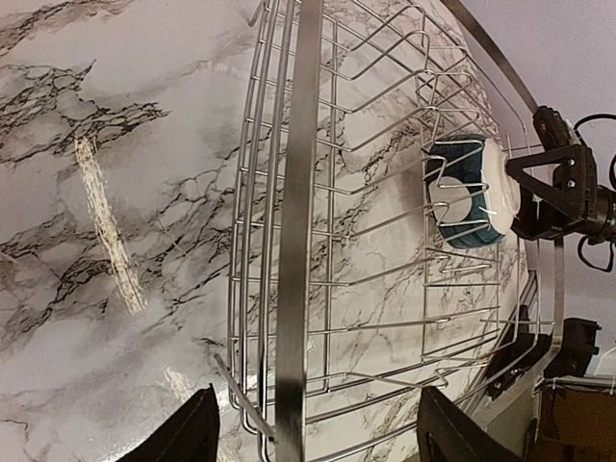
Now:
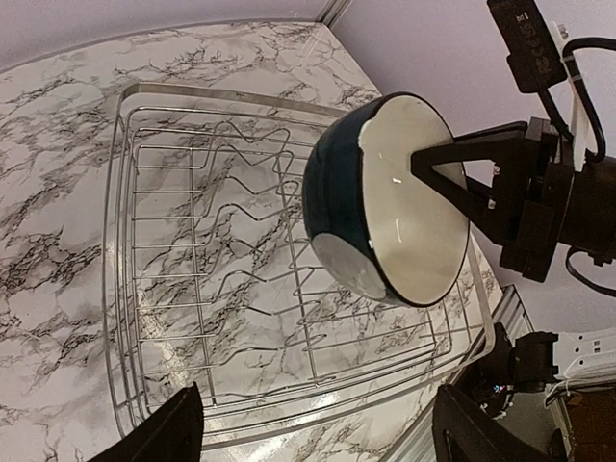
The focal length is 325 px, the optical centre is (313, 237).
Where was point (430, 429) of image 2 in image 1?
[470, 406]
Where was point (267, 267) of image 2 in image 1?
[377, 193]
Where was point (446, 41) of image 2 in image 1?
[549, 17]
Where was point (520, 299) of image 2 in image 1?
[536, 287]
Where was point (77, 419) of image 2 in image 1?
[82, 412]
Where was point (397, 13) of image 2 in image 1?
out of view
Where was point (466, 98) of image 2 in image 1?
[551, 78]
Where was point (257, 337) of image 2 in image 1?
[360, 285]
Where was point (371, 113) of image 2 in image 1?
moved
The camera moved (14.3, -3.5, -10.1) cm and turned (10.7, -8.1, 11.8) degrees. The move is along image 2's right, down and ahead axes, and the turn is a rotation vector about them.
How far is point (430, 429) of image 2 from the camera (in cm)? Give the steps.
Match in image 1: (470, 406)
Lens distortion: too large to triangulate
Depth ≈ 38.8 cm
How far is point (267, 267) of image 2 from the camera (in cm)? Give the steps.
Match in image 1: (377, 193)
Lens distortion: small
Without the rotation = (377, 193) rotated by (-10.7, 8.1, -11.8) degrees = (421, 236)
Disparity in x = 421 − 267 = 154 px
Pixels from centre = 421 − 313 = 108 px
Depth = (focal length × move right − pixels from centre × move ahead) / disparity = (325 × 14.3 − 108 × (-10.1)) / 154 = (4647.5 − (-1090.8)) / 154 = 5738.3 / 154 = 37.3 cm
